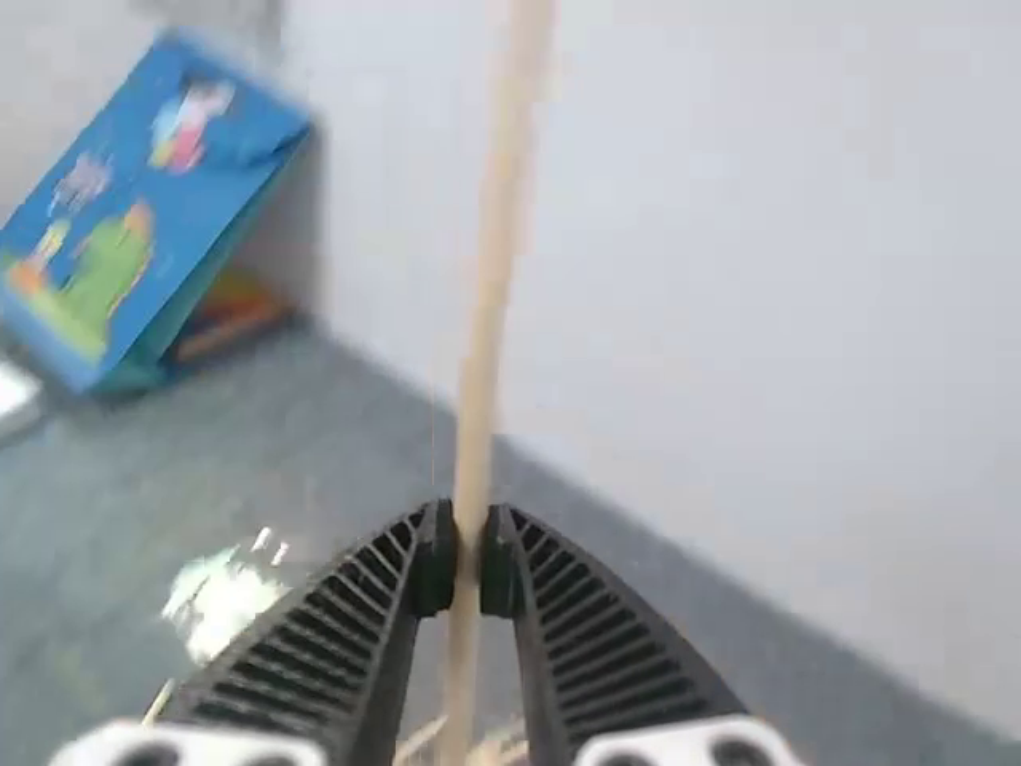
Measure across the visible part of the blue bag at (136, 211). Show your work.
True size ≈ 29.8 cm
Edges: (41, 371), (226, 61)
Apparent size = √((226 - 41)² + (371 - 61)²) = 361 px
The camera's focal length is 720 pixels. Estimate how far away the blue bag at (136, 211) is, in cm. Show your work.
Distance from the camera = focal length × true size / apparent size = 720 × 29.8 / 361 = 59.4 cm
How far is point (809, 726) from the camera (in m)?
0.44
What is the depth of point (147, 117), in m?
0.62
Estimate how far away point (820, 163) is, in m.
0.39
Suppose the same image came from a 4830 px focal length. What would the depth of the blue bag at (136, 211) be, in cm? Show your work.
Distance from the camera = focal length × true size / apparent size = 4830 × 29.8 / 361 = 398.7 cm
